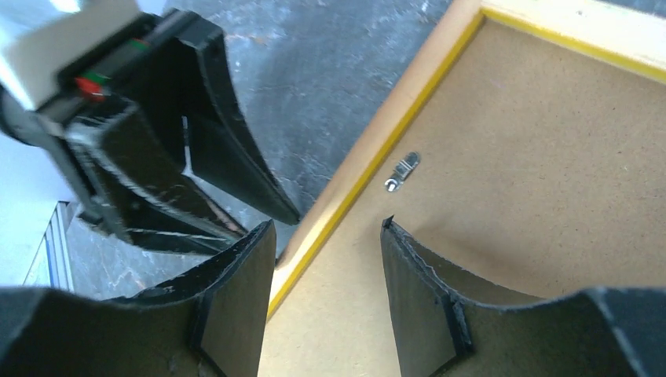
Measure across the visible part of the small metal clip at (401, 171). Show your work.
True size ≈ 2.4 cm
Opposite edges: (387, 189), (417, 152)
Size in pixels = √((417 - 387)² + (189 - 152)²) = 48 px
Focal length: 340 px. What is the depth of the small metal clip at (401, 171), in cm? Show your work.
Depth = focal length · true size / size in pixels = 340 · 2.4 / 48 = 17.0 cm
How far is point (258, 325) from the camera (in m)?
0.113
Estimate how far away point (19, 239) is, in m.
0.594
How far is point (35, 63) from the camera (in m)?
0.108
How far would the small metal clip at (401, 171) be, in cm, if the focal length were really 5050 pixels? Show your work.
Depth = focal length · true size / size in pixels = 5050 · 2.4 / 48 = 252.5 cm
